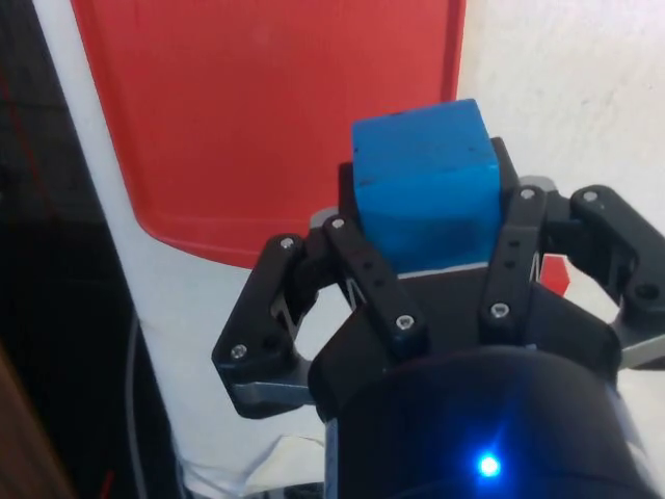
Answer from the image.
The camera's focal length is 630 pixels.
Tell me the distance from the camera to the surface at [233, 134]. Answer: around 49 cm
Tell me the distance from the camera to the surface at [23, 421]. Answer: around 83 cm
Tell me the distance from the camera to the surface at [38, 350]. Answer: around 132 cm
Tell me the distance from the camera to the surface at [65, 384]. Answer: around 124 cm
Tell me the distance from the camera to the surface at [174, 298]. Answer: around 62 cm
Tell me the distance from the camera to the surface at [583, 93]. Answer: around 45 cm
In this picture, how far from the camera is the surface at [67, 160]? Answer: around 142 cm
